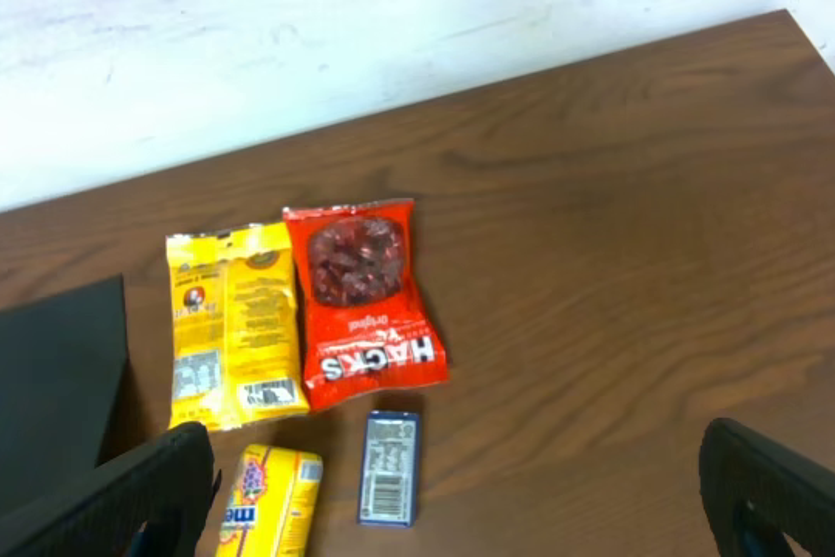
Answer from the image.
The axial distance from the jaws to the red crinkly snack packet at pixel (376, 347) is 257 millimeters.
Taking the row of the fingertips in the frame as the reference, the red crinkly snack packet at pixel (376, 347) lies above it.
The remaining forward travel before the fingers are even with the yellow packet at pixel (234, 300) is 284 millimeters.
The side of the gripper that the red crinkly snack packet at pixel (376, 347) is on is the left.
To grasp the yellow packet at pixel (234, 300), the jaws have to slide left.
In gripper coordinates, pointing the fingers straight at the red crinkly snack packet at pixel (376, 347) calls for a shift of 57 millimeters left and 139 millimeters down.
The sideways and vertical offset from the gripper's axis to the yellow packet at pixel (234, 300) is 174 millimeters left and 114 millimeters down.
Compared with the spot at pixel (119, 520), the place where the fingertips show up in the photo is higher.
